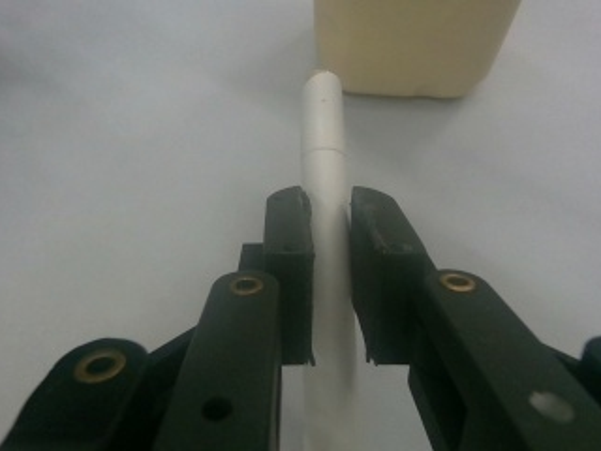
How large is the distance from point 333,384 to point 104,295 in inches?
4.37

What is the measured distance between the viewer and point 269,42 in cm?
22.9

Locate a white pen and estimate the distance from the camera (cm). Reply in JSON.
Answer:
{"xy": [322, 132], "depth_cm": 10.2}

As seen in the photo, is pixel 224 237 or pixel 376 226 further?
pixel 224 237

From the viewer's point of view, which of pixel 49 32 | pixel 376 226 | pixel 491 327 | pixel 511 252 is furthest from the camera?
pixel 49 32

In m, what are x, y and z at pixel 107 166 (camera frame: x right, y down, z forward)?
(-0.089, -0.028, 0.189)

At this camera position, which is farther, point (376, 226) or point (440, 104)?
point (440, 104)

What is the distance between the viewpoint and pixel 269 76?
0.704 feet

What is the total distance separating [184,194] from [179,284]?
0.139 feet

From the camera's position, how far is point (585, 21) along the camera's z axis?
226 millimetres

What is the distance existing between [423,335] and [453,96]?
150mm

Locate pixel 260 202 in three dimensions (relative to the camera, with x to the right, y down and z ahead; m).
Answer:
(-0.017, -0.010, 0.175)

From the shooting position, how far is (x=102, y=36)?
0.780 ft

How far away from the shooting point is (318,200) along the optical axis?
3.78 inches

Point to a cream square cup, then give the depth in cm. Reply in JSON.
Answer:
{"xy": [416, 44], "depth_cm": 16.8}

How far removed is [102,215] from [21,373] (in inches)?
2.62

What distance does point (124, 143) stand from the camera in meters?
0.195

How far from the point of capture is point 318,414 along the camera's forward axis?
8.1 centimetres

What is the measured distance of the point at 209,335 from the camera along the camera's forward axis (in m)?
0.062
